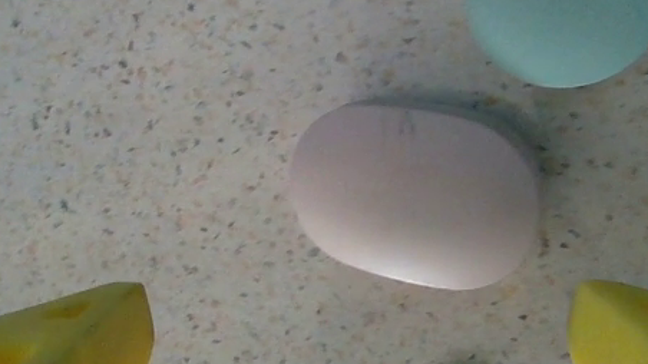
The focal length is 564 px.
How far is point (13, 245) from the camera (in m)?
0.212
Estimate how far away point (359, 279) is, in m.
0.160
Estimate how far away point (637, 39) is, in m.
0.106
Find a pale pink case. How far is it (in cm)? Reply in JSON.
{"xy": [413, 194], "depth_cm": 12.9}
